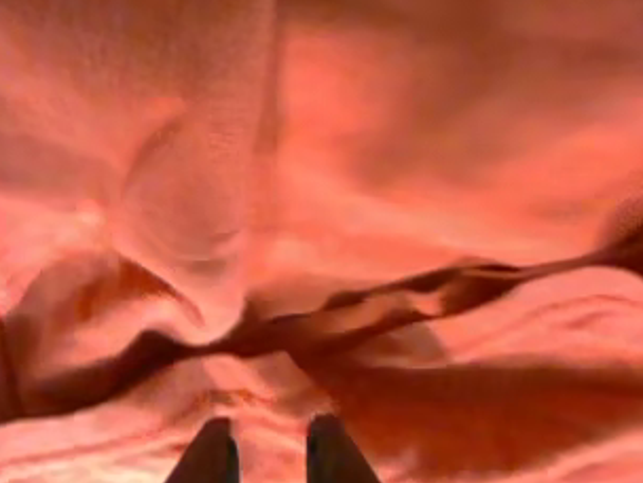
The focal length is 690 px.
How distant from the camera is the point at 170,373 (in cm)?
12.6

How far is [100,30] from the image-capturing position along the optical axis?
0.08m

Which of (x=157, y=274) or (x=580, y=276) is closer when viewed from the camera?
(x=157, y=274)

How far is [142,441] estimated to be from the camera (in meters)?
0.13

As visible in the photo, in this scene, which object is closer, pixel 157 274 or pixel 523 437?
pixel 157 274

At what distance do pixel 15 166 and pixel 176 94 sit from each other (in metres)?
0.03

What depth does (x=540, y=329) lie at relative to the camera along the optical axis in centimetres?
14.9

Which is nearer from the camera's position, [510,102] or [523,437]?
[510,102]

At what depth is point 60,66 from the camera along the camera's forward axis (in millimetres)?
80

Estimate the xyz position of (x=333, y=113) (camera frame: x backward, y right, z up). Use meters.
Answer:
(-0.096, 0.002, 0.018)

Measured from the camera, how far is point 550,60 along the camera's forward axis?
97 millimetres

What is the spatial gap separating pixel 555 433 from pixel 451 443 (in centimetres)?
2.7

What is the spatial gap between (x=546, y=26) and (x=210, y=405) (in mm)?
87

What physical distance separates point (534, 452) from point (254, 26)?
0.12 m

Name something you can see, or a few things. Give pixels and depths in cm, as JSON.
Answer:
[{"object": "shirt", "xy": [447, 102], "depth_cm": 9.8}]

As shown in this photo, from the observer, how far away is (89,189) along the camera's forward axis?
9.9 cm

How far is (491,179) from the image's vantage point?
0.363ft

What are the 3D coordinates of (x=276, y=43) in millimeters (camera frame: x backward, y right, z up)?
(-86, -6, 25)
